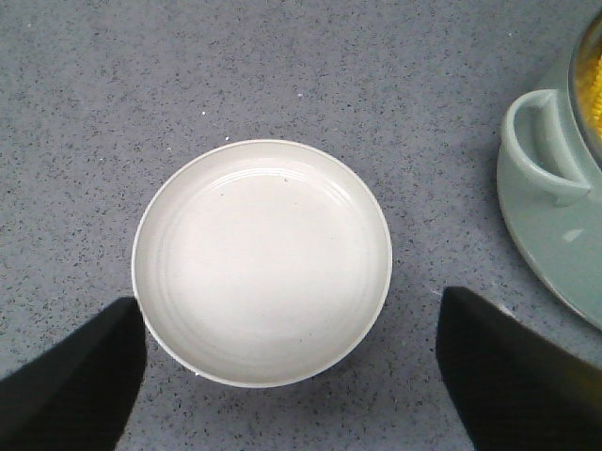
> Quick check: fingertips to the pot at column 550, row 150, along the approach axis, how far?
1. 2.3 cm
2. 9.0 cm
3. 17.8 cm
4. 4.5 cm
3. 17.8 cm
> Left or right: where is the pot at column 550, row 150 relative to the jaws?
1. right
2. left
1. right
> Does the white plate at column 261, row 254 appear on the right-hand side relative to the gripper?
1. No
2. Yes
1. No
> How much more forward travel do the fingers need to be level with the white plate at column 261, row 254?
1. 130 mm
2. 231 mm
2. 231 mm
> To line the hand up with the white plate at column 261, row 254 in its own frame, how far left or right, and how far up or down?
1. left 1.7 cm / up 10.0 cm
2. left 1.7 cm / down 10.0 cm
2. left 1.7 cm / down 10.0 cm
